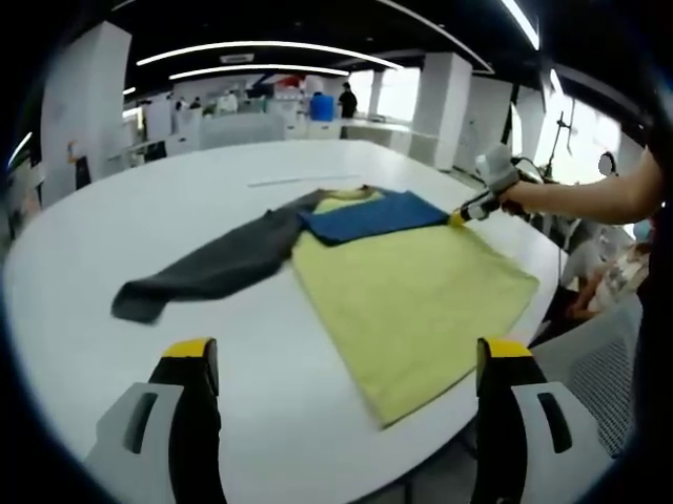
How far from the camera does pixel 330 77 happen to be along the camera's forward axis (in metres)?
4.86

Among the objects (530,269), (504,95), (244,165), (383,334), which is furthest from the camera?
(504,95)

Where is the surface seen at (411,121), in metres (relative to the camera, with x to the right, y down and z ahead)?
(1.392, -2.676, 4.016)

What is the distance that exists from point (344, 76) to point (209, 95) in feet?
12.28

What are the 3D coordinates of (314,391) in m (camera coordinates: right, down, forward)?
(-0.026, 0.122, 0.161)

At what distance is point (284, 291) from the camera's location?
0.25 metres

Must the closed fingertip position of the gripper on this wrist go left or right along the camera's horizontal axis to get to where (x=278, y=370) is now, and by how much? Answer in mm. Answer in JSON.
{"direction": "left", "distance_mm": 58}

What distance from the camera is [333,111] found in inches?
93.79

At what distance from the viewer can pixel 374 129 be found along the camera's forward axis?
113.43 inches

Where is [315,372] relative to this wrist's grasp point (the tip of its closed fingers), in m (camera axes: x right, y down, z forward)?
(-0.024, 0.061, 0.053)

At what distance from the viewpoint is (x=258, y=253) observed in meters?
0.29

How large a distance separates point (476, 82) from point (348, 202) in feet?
16.67

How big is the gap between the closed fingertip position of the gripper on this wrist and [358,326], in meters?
0.10

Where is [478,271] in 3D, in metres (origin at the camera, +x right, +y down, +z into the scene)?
(0.215, 0.038, 0.314)

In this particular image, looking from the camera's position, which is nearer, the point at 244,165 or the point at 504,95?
the point at 244,165

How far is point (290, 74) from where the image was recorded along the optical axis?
449.5 centimetres

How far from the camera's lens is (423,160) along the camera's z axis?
3865mm

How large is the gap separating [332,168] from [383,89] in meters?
5.60

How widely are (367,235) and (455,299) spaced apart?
16.6 centimetres

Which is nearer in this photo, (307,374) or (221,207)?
(307,374)

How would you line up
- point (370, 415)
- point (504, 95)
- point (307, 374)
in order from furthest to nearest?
1. point (504, 95)
2. point (307, 374)
3. point (370, 415)

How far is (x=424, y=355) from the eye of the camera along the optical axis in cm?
19.4

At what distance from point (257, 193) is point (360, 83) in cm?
644.3

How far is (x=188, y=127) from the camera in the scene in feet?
5.28

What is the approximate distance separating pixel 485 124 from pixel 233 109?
5632 mm

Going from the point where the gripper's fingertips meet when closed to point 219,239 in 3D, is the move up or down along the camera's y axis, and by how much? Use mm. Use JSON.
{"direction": "up", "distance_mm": 62}
